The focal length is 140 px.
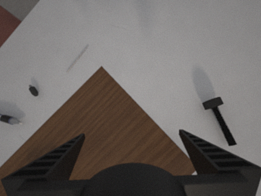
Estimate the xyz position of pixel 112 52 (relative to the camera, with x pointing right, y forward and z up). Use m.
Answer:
(-0.034, 0.270, 0.090)

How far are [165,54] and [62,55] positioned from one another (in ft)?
0.730

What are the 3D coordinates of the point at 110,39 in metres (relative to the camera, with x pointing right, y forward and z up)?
(-0.040, 0.279, 0.118)

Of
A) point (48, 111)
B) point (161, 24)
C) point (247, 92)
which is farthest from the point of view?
point (48, 111)

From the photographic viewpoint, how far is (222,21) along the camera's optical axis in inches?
8.77

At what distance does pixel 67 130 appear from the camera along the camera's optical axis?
0.843 ft

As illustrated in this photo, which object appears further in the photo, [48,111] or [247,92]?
[48,111]

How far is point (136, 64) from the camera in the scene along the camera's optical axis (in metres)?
0.249

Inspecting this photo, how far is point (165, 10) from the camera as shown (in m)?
0.258

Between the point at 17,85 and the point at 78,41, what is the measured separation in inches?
7.01

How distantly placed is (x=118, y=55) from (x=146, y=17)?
0.300 feet

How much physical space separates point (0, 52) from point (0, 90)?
115mm

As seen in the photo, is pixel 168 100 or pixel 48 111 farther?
pixel 48 111

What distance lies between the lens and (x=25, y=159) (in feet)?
0.879

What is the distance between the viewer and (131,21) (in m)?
0.274

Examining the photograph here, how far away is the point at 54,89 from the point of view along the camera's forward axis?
0.289 m

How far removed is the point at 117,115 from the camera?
0.236 metres

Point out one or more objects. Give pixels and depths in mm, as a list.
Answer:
- bolt [214, 106]: 183 mm
- plug [33, 90]: 290 mm
